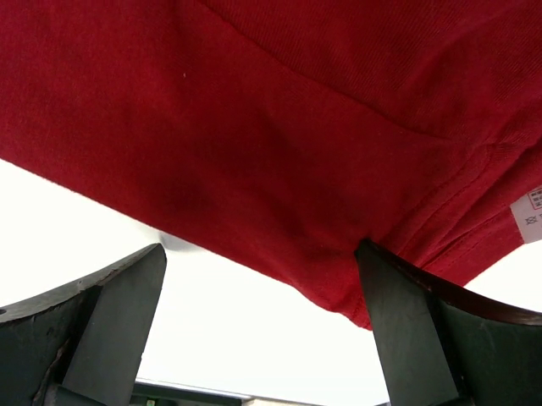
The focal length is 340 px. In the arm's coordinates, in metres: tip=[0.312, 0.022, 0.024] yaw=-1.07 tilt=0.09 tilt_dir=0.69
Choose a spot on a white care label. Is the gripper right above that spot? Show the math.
White care label: pixel (529, 214)
Where the gripper would land: (260, 248)
Error right in the image ~ 0.103 m
Error up in the image ~ 0.027 m
Image right, in the arm's axes = (cos(yaw), sin(yaw)) = (cos(-1.07), sin(-1.07)) = (0.480, -0.877)
Image up, in the arm's axes = (-sin(yaw), cos(yaw)) = (0.877, 0.480)
Move = error right * image right + error up * image up = 0.103 * (0.480, -0.877) + 0.027 * (0.877, 0.480) = (0.073, -0.077) m
New position = tip + move = (0.312, 0.022) + (0.073, -0.077) = (0.385, -0.055) m
Length of the move = sqrt(0.073**2 + (-0.077)**2) = 0.106 m
Lined up (within 0.02 m)? 0.106 >= 0.02, so no
